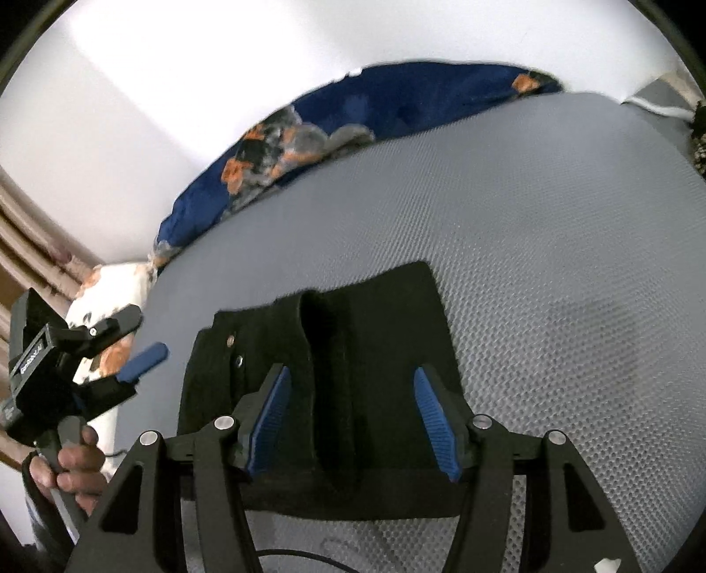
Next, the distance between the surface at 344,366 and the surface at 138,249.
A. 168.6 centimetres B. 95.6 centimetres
B.
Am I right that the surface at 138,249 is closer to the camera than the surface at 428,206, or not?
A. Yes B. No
B.
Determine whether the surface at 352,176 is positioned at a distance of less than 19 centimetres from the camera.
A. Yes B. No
B.
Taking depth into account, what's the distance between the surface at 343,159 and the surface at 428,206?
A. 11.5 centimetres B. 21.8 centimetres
B.
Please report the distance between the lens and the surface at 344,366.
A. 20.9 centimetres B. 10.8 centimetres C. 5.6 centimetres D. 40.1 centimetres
A.
